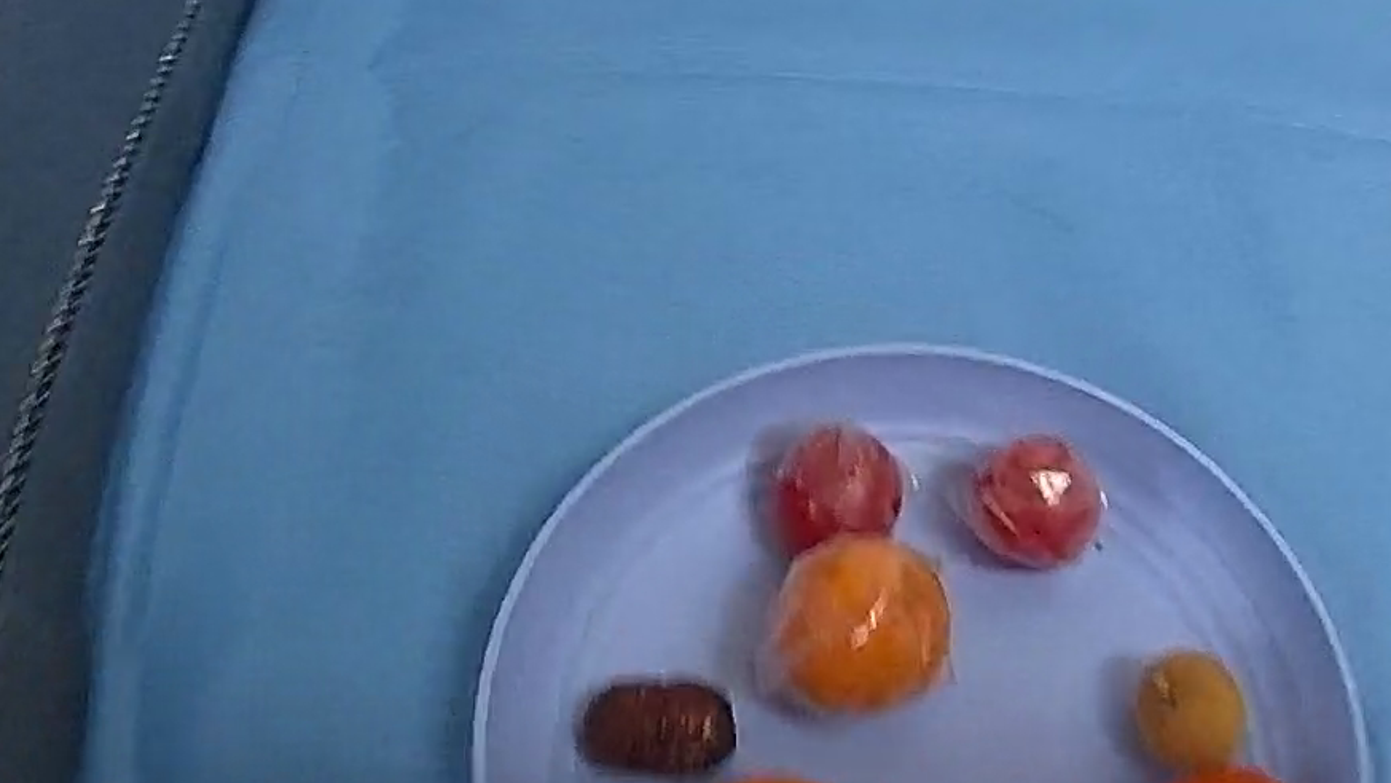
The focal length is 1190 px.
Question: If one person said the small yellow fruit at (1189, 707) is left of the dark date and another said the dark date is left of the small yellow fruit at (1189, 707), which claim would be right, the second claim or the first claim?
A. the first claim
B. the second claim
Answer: B

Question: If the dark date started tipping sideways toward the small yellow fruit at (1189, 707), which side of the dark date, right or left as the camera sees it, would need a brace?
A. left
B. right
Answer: B

